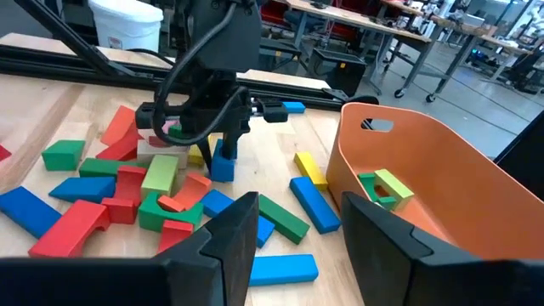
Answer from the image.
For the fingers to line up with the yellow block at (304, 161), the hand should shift 3.7 cm right.
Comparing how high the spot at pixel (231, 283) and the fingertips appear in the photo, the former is lower.
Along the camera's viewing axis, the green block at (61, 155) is 31.1 cm out.
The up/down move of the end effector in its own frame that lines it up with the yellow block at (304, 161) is 10.7 cm down.
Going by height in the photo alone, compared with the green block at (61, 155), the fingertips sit lower.
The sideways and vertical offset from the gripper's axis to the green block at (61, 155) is 25.3 cm left and 5.5 cm down.
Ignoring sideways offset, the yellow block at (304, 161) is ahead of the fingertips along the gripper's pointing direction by 30.4 cm.
